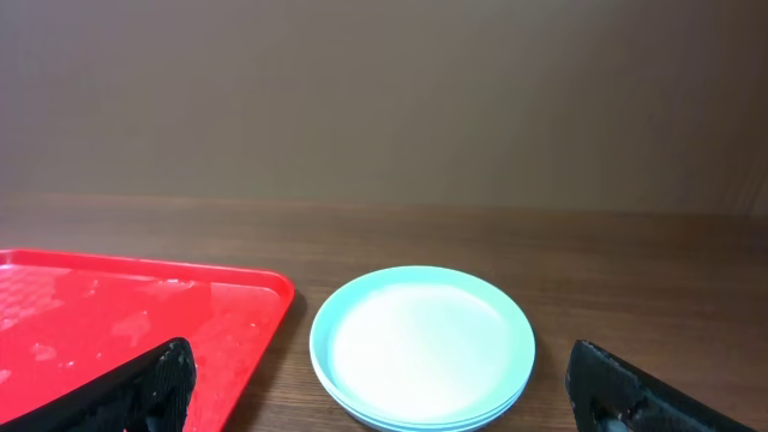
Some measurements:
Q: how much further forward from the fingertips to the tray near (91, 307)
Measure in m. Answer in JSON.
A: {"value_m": 0.242}
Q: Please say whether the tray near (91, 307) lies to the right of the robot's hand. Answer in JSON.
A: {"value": false}
